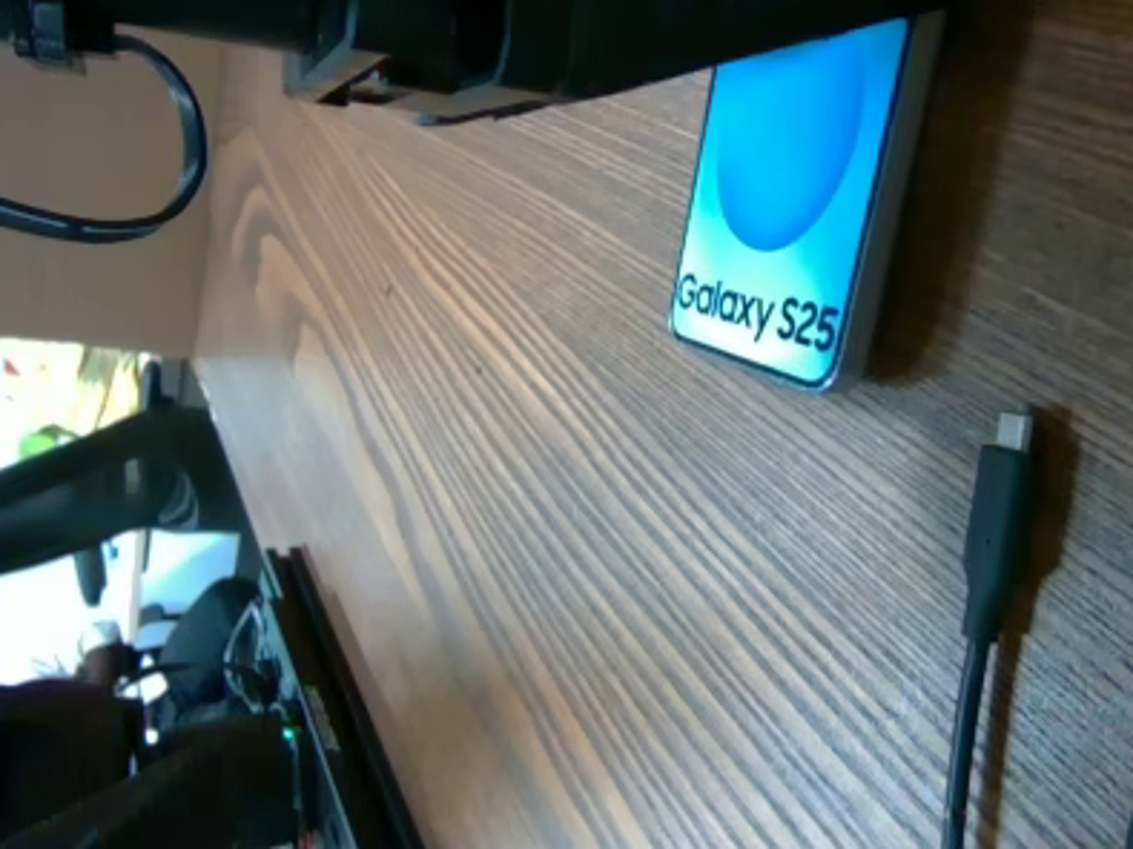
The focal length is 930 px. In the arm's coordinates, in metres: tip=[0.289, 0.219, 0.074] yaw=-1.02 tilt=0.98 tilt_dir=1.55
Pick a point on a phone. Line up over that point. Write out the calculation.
Phone: at (818, 101)
Spot straight below the gripper: (1109, 687)
Error right in the image ~ -0.046 m
Error up in the image ~ 0.105 m
Image right, in the arm's axes = (cos(yaw), sin(yaw)) = (cos(-1.02), sin(-1.02)) = (0.523, -0.852)
Image up, in the arm's axes = (-sin(yaw), cos(yaw)) = (0.852, 0.523)
Move = error right * image right + error up * image up = -0.046 * (0.523, -0.852) + 0.105 * (0.852, 0.523) = (0.065, 0.094) m
Goal = tip + move = (0.289, 0.219) + (0.065, 0.094) = (0.354, 0.313) m
Length of the move = sqrt(0.065**2 + 0.094**2) = 0.114 m
Already lined up (within 0.02 m)? 0.114 >= 0.02, so no
